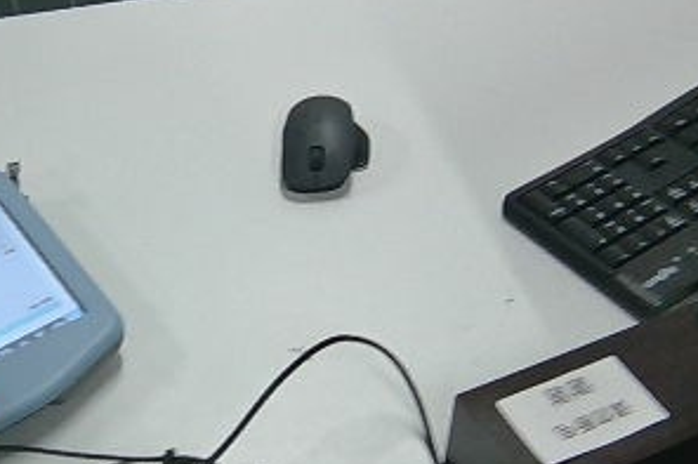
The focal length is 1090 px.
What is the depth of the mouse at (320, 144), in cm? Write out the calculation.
True size ≈ 7.4 cm
Edges: (281, 144), (369, 144)
Apparent size = 369 - 281 = 88 px
Distance = focal length * true size / apparent size = 1090 * 7.4 / 88 = 91.7 cm
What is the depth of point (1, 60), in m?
1.025
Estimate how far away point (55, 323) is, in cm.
73.9
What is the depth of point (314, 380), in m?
0.728
